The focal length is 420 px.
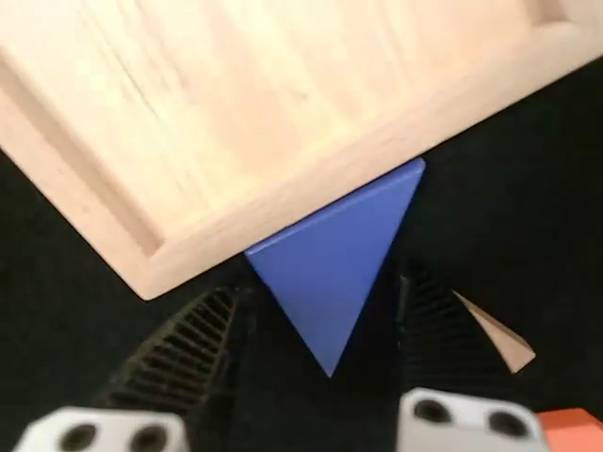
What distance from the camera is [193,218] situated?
107mm

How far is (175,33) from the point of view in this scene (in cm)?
8.9

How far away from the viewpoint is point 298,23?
89mm

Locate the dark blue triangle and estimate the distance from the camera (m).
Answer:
[338,254], 0.111 m

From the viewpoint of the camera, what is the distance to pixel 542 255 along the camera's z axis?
0.12 meters

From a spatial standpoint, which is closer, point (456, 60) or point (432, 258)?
point (456, 60)

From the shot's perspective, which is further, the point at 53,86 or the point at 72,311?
the point at 72,311

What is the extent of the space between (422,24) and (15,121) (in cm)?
9.2

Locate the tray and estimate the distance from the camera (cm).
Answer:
[311,193], 10.3 cm

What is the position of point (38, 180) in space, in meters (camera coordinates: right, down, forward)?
(-0.065, -0.011, 0.101)

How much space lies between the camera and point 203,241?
108 millimetres

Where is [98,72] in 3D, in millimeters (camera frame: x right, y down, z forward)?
(-46, -33, 93)

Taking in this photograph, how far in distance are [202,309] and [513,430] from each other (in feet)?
0.23

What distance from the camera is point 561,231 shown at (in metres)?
0.11

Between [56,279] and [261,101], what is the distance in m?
0.08

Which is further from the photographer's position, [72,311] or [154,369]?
[72,311]

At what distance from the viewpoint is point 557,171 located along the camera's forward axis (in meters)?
0.10

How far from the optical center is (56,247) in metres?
0.11

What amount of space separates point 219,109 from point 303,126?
0.02 m
